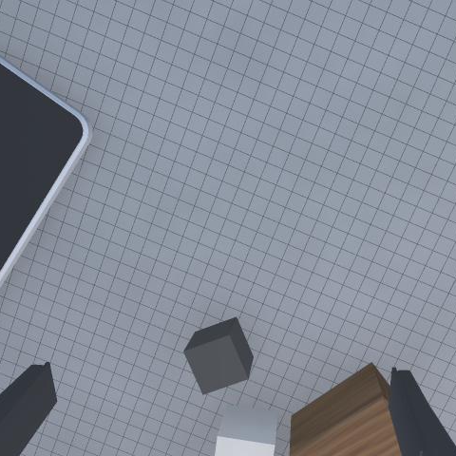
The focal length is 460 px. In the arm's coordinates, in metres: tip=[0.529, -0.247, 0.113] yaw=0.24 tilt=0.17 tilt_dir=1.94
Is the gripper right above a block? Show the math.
Block: at (219, 355)
Spot straight below the gripper: (257, 278)
Error right in the picture ≈ -0.016 m
Error up in the picture ≈ -0.033 m
Picture right, in the arm's axes = (cos(yaw), sin(yaw)) = (cos(0.24), sin(0.24)) = (0.971, 0.238)
Picture up, in the arm's axes = (-sin(yaw), cos(yaw)) = (-0.238, 0.971)
Move = error right × picture right + error up × picture up = -0.016 × (0.971, 0.238) + (-0.033) × (-0.238, 0.971) = (-0.008, -0.036) m
Goal = tip + move = (0.529, -0.247) + (-0.008, -0.036) = (0.521, -0.283) m
Distance to move = √((-0.008)² + (-0.036)²) = 0.037 m
Lined up (within 0.02 m)? 0.037 ≥ 0.02, so no
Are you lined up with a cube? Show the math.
Cube: at (246, 432)
Spot straight below the gripper: (257, 278)
Error right in the picture ≈ -0.003 m
Error up in the picture ≈ -0.075 m
Picture right, in the arm's axes = (cos(yaw), sin(yaw)) = (cos(0.24), sin(0.24)) = (0.971, 0.238)
Picture up, in the arm's axes = (-sin(yaw), cos(yaw)) = (-0.238, 0.971)
Move = error right × picture right + error up × picture up = -0.003 × (0.971, 0.238) + (-0.075) × (-0.238, 0.971) = (0.015, -0.074) m
Goal = tip + move = (0.529, -0.247) + (0.015, -0.074) = (0.544, -0.321) m
Distance to move = √(0.015² + (-0.074)²) = 0.076 m
Lined up (within 0.02 m)? 0.076 ≥ 0.02, so no
